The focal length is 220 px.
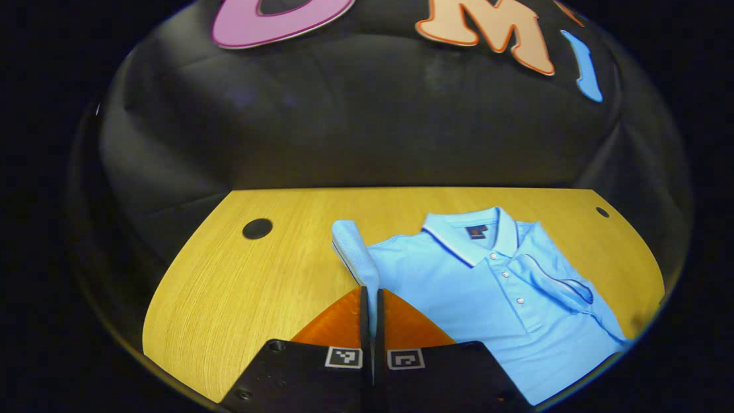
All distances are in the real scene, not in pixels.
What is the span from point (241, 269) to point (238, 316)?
0.266 ft

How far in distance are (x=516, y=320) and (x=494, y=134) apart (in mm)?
371

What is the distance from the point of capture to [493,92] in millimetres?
287

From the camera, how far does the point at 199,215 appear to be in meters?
0.389

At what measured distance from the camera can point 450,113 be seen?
1.057 feet

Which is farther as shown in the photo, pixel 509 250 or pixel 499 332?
pixel 509 250

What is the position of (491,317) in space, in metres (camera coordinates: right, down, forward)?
(0.132, 0.136, 0.169)

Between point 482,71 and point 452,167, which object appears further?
point 452,167

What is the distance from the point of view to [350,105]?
0.312 m

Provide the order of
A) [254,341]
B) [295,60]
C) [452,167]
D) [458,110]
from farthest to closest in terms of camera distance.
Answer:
1. [452,167]
2. [458,110]
3. [295,60]
4. [254,341]

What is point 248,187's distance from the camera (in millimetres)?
407

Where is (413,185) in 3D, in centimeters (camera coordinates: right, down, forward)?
(9.7, -5.0, 42.8)

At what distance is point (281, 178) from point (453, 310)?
0.390 metres

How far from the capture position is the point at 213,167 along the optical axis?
0.353m

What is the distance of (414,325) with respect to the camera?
9.0 centimetres

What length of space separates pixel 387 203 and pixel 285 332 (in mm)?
293

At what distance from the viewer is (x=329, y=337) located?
3.09 inches

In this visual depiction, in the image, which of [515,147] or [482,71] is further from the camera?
[515,147]

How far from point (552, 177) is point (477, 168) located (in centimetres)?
27.5

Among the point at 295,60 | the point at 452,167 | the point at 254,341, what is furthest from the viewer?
the point at 452,167

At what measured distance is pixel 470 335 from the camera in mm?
154

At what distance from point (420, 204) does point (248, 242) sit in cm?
30.6

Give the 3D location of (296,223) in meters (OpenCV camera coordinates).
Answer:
(-0.115, 0.030, 0.333)
